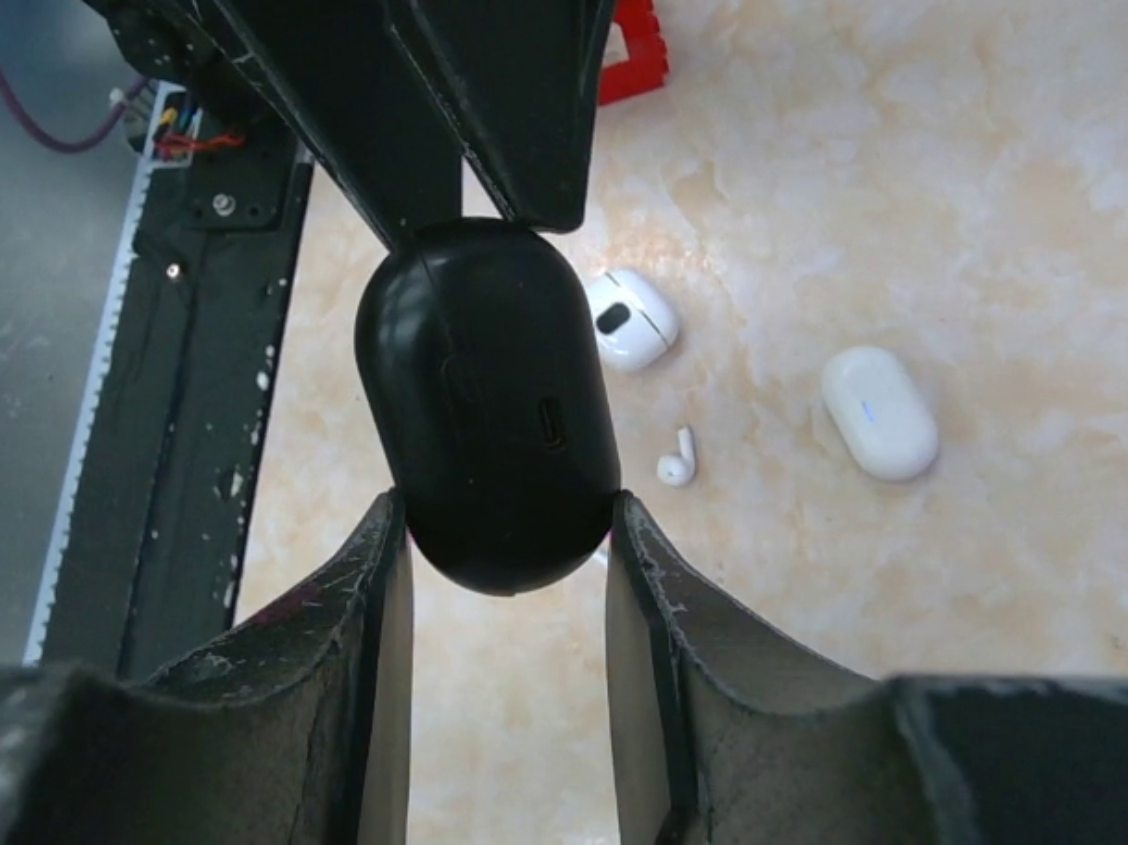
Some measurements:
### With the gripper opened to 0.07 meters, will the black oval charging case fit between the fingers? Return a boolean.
True

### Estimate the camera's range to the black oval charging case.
0.12 meters.

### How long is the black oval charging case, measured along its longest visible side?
0.06 meters.

